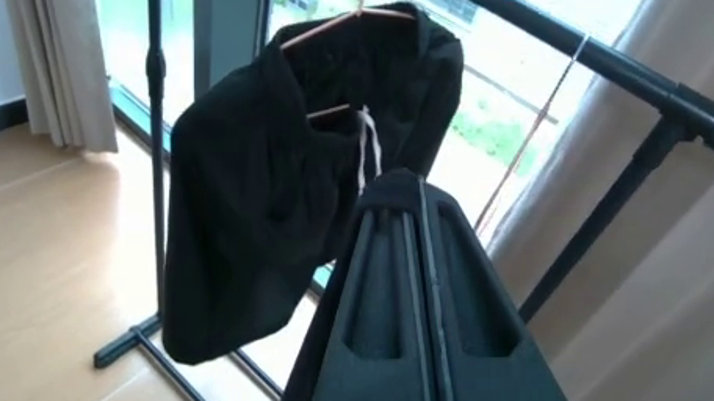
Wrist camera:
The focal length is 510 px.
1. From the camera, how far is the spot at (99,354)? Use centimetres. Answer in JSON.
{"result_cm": 125.6}
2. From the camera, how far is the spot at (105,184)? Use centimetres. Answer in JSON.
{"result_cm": 171.1}
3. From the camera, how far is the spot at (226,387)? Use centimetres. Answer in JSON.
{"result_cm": 129.7}
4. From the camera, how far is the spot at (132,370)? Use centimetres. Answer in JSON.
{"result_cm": 127.1}
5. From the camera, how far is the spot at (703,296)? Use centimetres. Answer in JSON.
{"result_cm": 61.3}
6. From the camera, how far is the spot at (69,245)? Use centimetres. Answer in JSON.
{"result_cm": 150.4}
